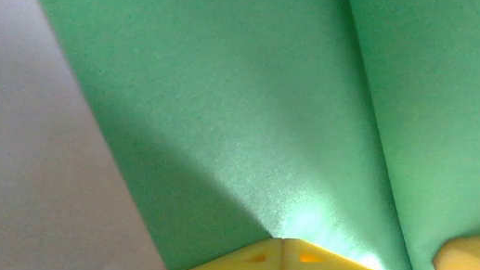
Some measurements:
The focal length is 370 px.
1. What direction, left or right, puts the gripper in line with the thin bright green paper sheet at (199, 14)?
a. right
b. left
b.
